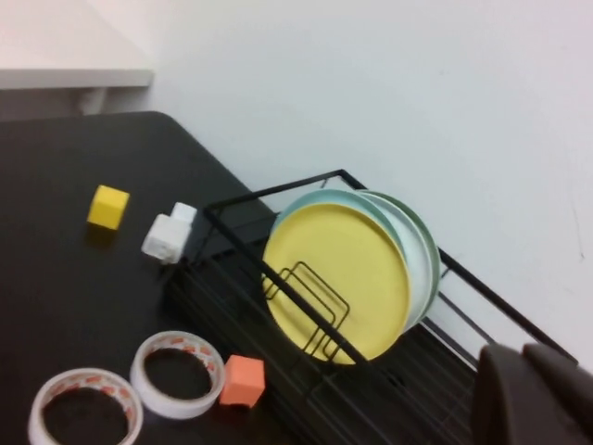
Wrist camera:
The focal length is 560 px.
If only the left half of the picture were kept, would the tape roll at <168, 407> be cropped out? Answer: no
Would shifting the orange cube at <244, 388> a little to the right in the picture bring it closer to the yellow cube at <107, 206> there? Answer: no
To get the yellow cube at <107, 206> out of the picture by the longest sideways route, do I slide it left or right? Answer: right
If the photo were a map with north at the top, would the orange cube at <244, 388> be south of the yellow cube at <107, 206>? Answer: yes
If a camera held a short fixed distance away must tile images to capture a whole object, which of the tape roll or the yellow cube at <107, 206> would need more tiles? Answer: the tape roll
